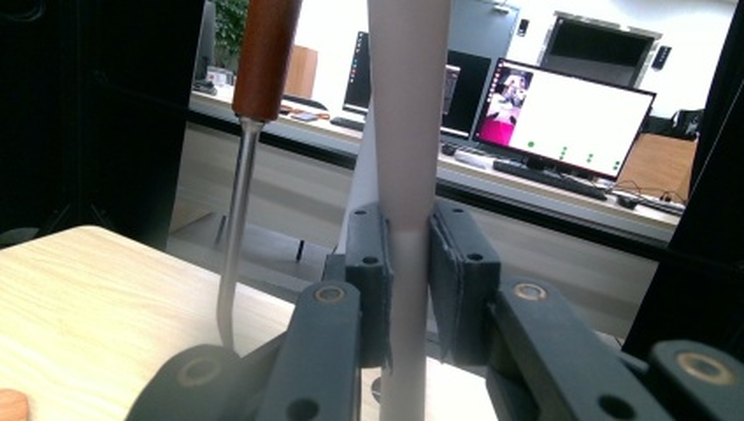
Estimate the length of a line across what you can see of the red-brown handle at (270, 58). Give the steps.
Physical size ≈ 1.7 cm
Opposite edges: (241, 52), (289, 62)
Size in the image = √((289 − 241)² + (62 − 52)²) = 49 px
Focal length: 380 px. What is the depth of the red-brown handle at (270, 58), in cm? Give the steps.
Distance = focal length × physical size ÷ size in the image = 380 × 1.7 ÷ 49 = 13.2 cm
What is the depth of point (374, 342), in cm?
8.1
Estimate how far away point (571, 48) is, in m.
3.768
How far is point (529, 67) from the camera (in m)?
1.520
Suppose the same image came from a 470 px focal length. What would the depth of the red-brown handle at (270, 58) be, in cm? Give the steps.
Distance = focal length × physical size ÷ size in the image = 470 × 1.7 ÷ 49 = 16.3 cm
